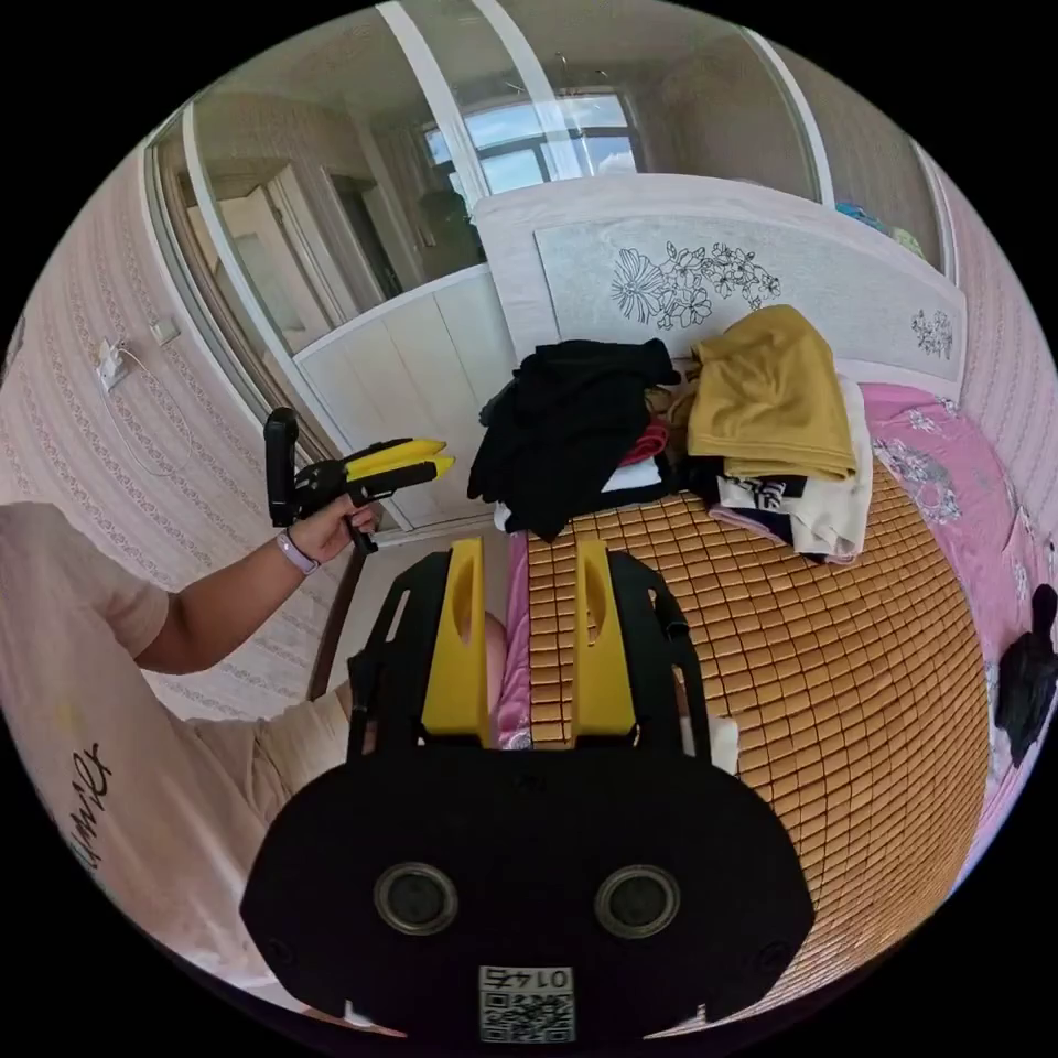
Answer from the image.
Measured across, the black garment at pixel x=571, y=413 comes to 18.0 centimetres.
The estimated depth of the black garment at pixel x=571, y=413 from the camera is 38.8 centimetres.
